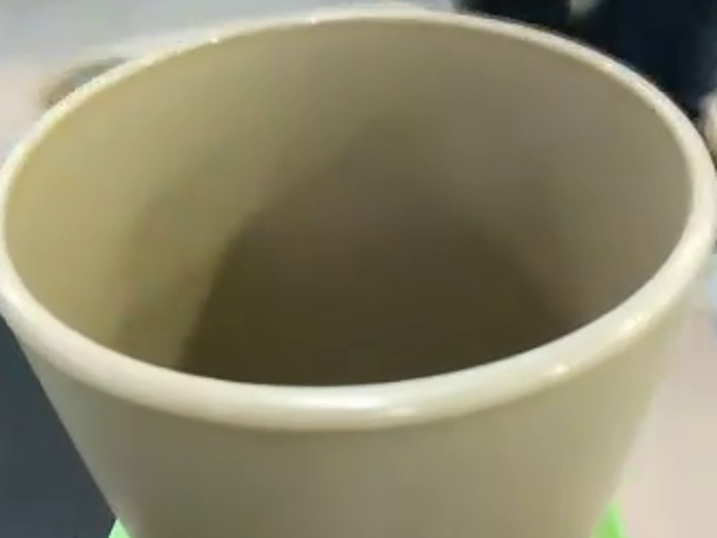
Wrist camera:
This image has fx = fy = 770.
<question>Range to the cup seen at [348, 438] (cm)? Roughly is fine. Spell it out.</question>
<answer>six centimetres</answer>
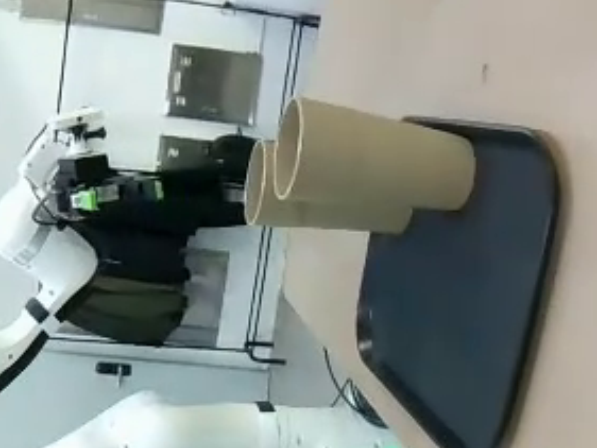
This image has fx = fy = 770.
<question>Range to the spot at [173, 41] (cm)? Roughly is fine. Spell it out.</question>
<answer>four hundred twenty-two centimetres</answer>
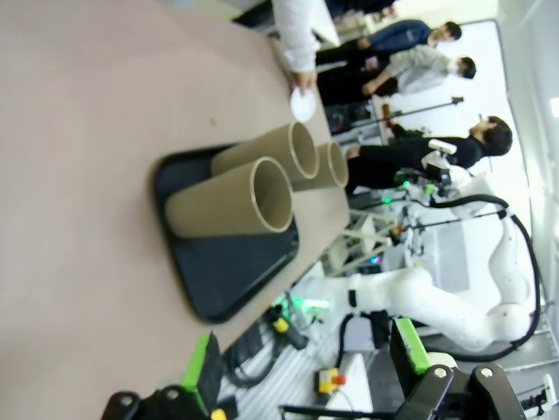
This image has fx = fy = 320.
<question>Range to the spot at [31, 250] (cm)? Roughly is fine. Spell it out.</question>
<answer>twenty-five centimetres</answer>
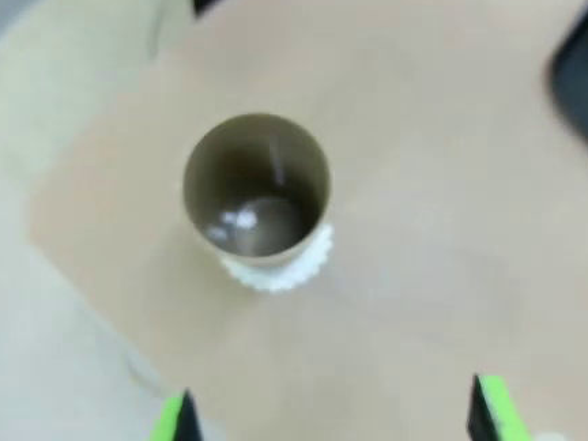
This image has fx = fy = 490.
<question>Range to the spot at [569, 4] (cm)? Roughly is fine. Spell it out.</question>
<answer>forty-eight centimetres</answer>
